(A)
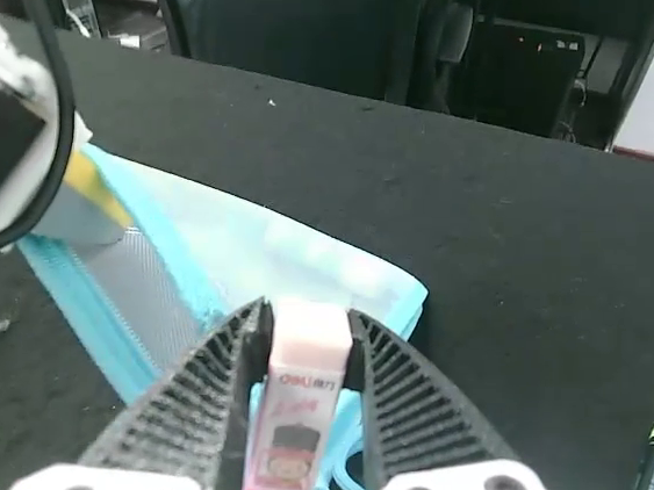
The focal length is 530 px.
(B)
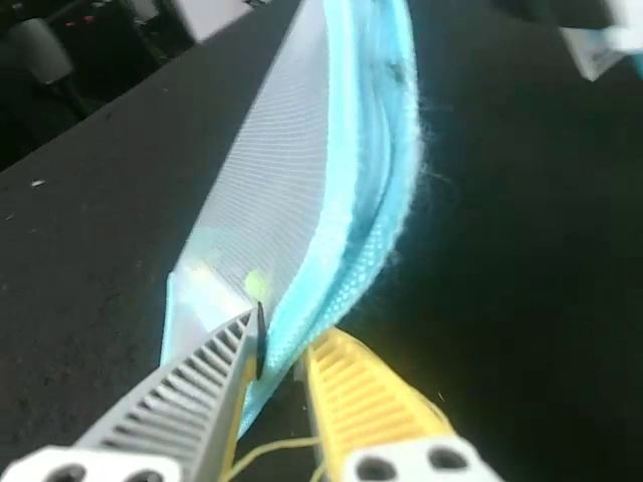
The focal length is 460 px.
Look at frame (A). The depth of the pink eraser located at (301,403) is 12.1 cm.
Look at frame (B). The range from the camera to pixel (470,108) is 30.6 cm.
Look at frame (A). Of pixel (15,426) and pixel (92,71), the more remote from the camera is pixel (92,71).
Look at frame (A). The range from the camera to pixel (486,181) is 36.4 cm.
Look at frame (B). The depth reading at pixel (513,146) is 28.1 cm.
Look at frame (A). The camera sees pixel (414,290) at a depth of 29.7 cm.
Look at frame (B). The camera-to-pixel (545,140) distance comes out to 27.8 cm.
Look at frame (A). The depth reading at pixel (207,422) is 8.9 cm.
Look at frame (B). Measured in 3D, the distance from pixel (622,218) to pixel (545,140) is 6.4 cm.
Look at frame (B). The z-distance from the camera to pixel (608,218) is 24.6 cm.
